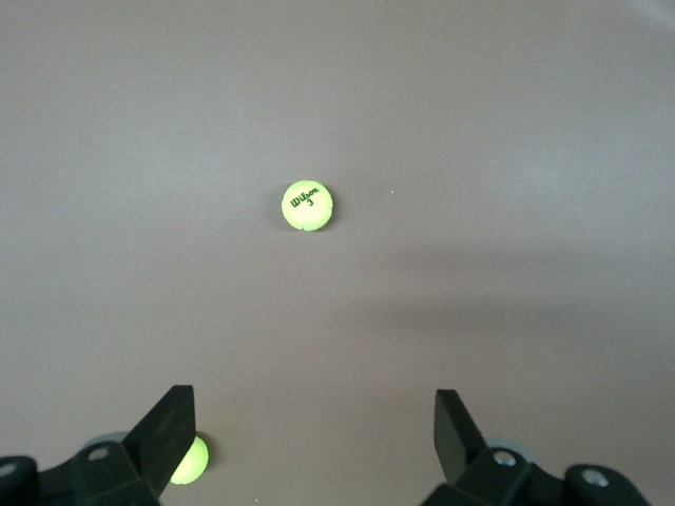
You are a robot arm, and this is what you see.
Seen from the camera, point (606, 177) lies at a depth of 59.4 centimetres.
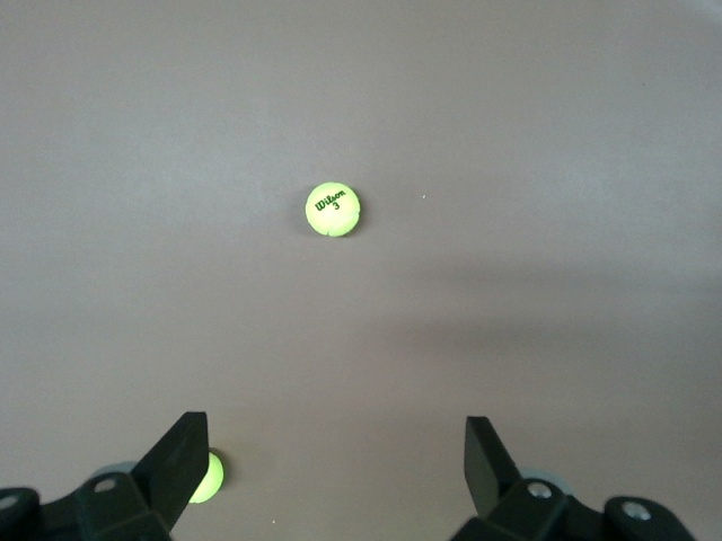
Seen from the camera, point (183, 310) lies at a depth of 61.5 centimetres.
